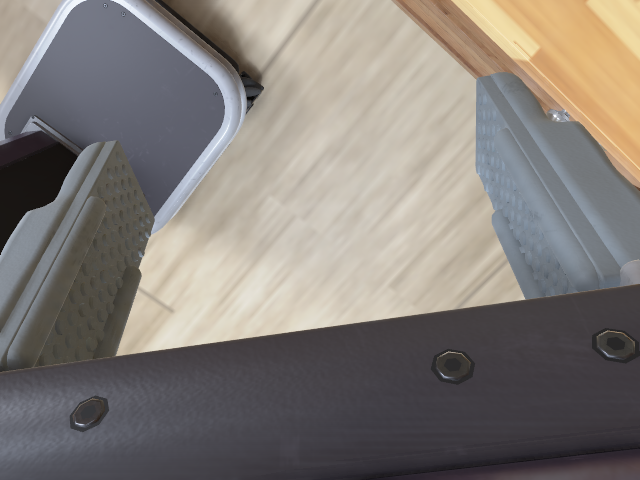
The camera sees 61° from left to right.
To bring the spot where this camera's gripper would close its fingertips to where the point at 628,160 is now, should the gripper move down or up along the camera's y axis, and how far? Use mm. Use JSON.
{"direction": "up", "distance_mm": 41}

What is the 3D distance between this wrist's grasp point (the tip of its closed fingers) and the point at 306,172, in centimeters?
124.0

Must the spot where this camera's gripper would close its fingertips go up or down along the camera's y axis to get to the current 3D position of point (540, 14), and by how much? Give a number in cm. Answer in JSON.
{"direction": "up", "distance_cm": 14.3}

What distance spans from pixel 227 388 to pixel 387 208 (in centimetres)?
136.7

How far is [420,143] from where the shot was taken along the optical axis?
1352mm

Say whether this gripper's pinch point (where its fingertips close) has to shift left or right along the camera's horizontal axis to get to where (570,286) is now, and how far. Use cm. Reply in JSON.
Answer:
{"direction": "right", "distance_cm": 4.8}

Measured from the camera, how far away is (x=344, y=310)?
1.527m

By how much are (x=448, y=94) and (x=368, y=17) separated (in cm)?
26.1

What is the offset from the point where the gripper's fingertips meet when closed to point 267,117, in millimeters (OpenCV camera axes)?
(-124, -276, 1181)

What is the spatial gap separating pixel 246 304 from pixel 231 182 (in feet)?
1.157

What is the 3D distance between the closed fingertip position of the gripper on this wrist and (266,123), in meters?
1.222

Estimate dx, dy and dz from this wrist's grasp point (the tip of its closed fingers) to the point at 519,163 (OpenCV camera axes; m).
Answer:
(0.044, 0.009, -0.044)

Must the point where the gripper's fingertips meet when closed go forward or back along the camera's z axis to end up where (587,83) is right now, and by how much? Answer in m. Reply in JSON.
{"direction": "forward", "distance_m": 0.269}

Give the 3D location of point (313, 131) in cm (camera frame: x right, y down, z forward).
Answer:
(-1.6, -26.8, 134.4)

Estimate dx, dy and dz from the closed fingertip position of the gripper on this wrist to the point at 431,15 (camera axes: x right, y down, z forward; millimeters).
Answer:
(184, -336, 722)

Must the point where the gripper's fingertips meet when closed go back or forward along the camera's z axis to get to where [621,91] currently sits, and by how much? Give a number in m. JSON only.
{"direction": "forward", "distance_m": 0.271}

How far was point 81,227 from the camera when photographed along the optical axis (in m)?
0.117

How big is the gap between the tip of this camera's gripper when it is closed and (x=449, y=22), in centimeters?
74.2

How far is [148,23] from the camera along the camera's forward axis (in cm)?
102.8

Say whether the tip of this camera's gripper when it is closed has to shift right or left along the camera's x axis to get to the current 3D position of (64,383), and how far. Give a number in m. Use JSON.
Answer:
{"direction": "left", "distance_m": 0.028}
